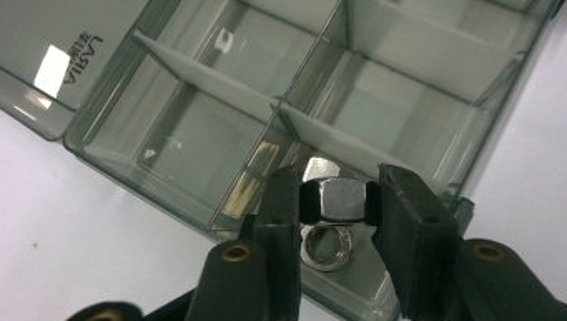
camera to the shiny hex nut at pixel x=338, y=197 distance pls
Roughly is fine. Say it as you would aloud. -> Eighty-three millimetres
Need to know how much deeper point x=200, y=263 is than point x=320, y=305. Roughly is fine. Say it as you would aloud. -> Forty-seven millimetres
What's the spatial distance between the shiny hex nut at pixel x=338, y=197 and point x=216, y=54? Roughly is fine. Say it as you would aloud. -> One hundred eighteen millimetres
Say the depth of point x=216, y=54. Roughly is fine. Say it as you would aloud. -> One hundred seventy-five millimetres
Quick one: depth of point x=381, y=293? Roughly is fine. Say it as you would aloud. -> One hundred forty-two millimetres
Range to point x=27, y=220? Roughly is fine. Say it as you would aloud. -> One hundred seventy-nine millimetres
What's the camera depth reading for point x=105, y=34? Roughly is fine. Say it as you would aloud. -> One hundred eighty-eight millimetres
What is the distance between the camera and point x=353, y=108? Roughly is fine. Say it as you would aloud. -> One hundred fifty-eight millimetres
